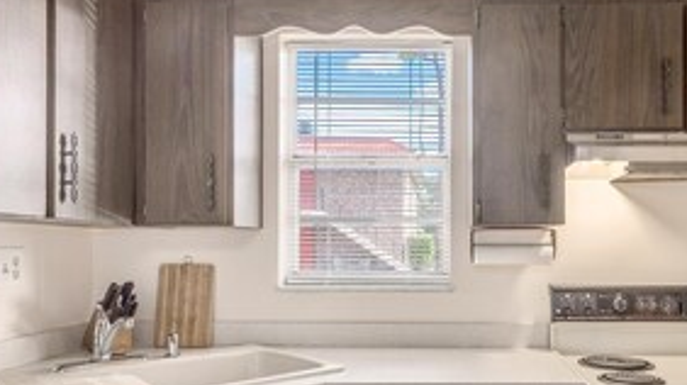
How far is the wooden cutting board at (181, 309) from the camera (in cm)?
273.8
